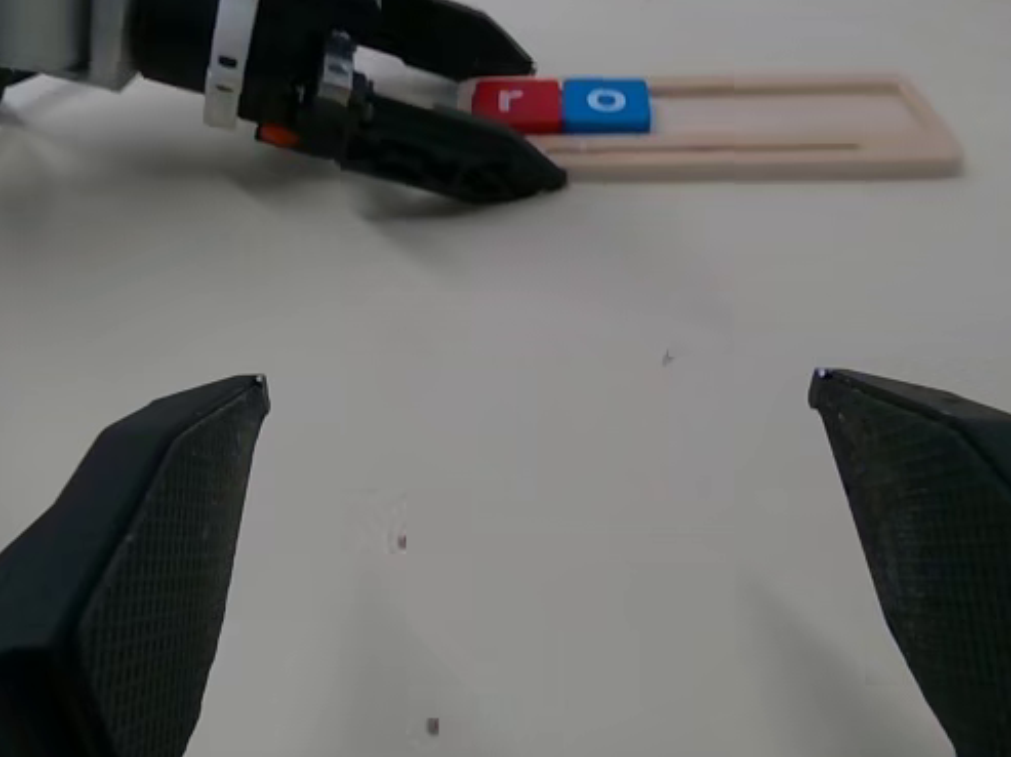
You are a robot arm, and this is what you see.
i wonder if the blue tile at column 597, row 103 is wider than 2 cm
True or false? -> True
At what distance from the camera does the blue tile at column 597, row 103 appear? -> 296 mm
